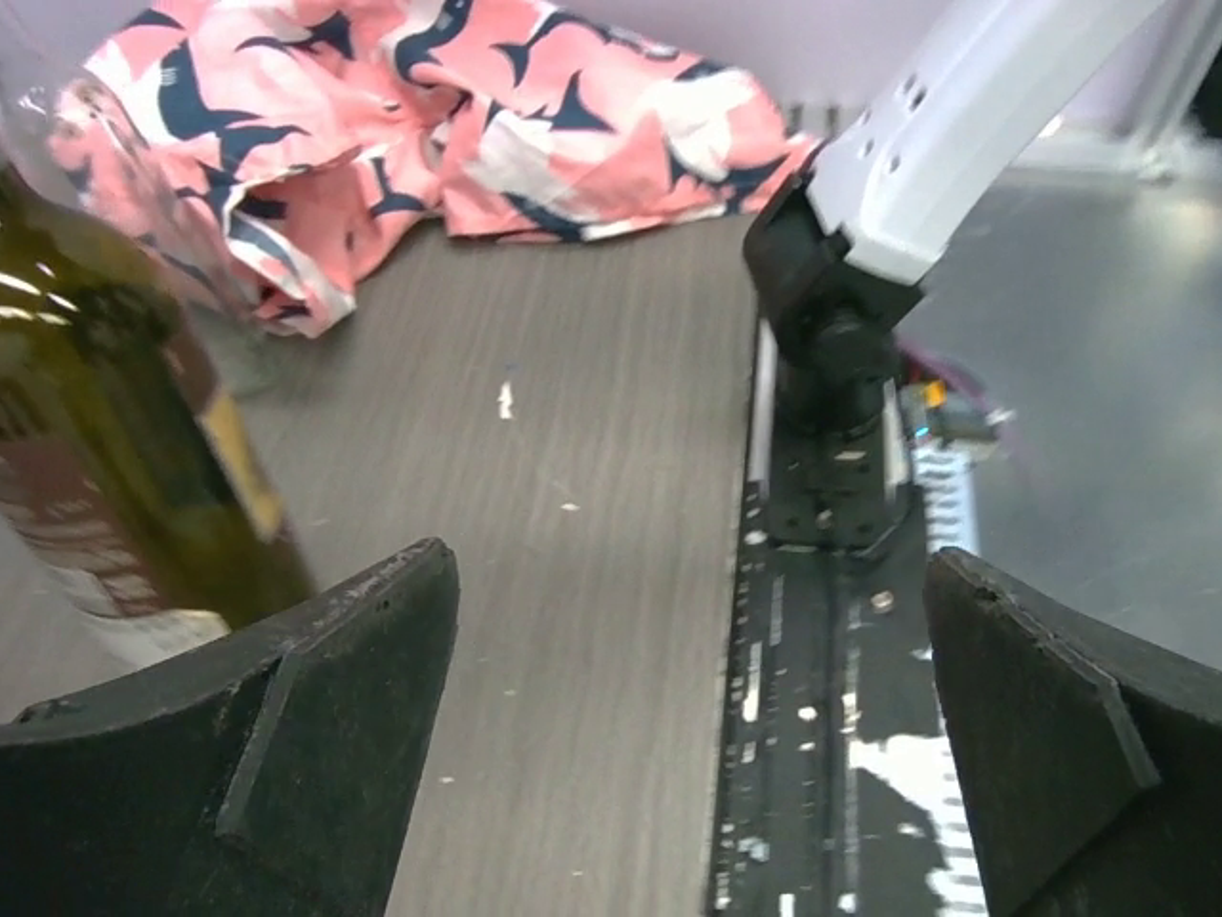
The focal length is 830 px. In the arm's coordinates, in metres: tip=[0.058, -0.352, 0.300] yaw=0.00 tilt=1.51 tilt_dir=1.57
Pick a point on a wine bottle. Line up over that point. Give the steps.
Wine bottle: pixel (52, 371)
Going straight down, the gripper lands at: (693, 869)
Gap right in the image ≈ -0.176 m
Gap up in the image ≈ 0.079 m
Image right, in the arm's axes = (cos(yaw), sin(yaw)) = (cos(0.00), sin(0.00)) = (1.000, 0.000)
Image up, in the arm's axes = (-sin(yaw), cos(yaw)) = (0.000, 1.000)
Move = gap right × image right + gap up × image up = -0.176 × (1.000, 0.000) + 0.079 × (0.000, 1.000) = (-0.176, 0.079) m
Target = tip + move = (0.058, -0.352) + (-0.176, 0.079) = (-0.118, -0.273) m
Distance to move = √((-0.176)² + 0.079²) = 0.193 m
Lined up to begin with (within 0.02 m)? 0.193 ≥ 0.02, so no
